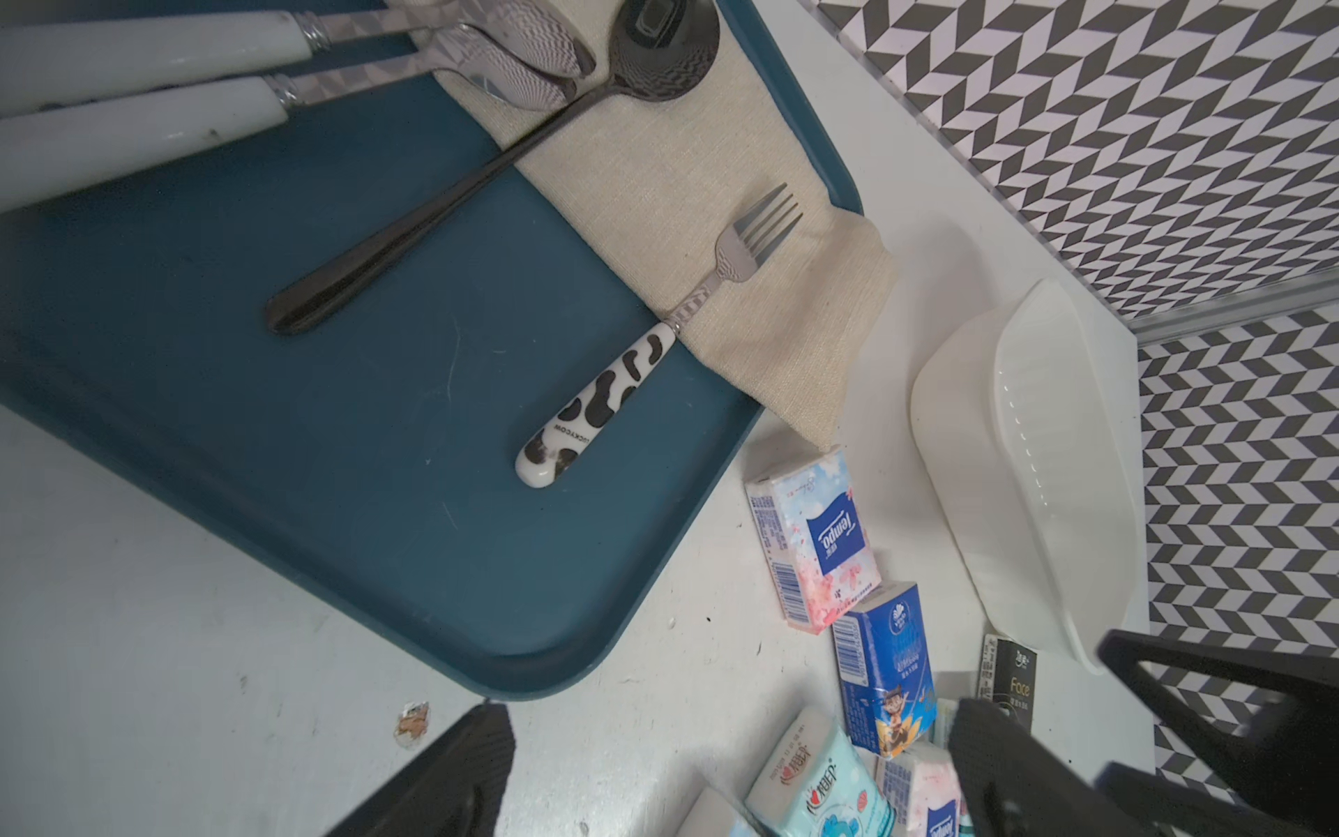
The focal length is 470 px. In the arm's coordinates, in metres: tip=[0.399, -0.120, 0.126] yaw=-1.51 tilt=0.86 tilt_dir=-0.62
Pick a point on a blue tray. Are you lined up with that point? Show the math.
Blue tray: at (363, 450)
Spot straight below the gripper: (541, 620)
Error right in the image ≈ -0.061 m
Error up in the image ≈ 0.056 m
Image right, in the arm's axes = (cos(yaw), sin(yaw)) = (cos(-1.51), sin(-1.51)) = (0.061, -0.998)
Image up, in the arm's axes = (-sin(yaw), cos(yaw)) = (0.998, 0.061)
Move = error right * image right + error up * image up = -0.061 * (0.061, -0.998) + 0.056 * (0.998, 0.061) = (0.052, 0.064) m
Goal = tip + move = (0.399, -0.120) + (0.052, 0.064) = (0.451, -0.056) m
Distance to move = sqrt(0.052^2 + 0.064^2) = 0.082 m
Lined up (within 0.02 m)? 0.082 >= 0.02, so no
